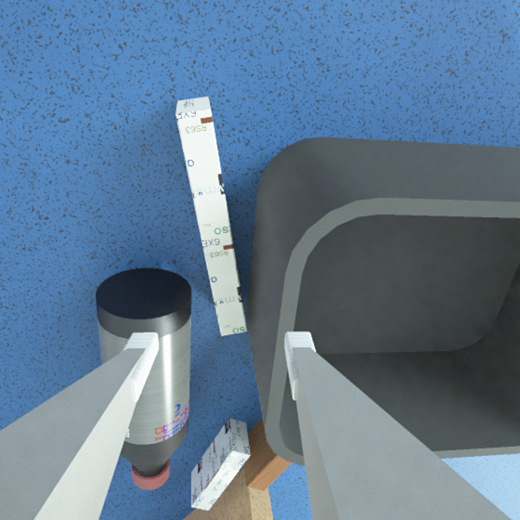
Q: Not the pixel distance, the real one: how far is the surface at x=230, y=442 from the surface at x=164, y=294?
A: 0.161 metres
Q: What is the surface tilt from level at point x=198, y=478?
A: 90 degrees
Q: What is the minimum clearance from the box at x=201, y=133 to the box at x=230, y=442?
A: 0.122 metres
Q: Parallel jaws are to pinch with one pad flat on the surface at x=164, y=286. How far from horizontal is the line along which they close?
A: 0 degrees
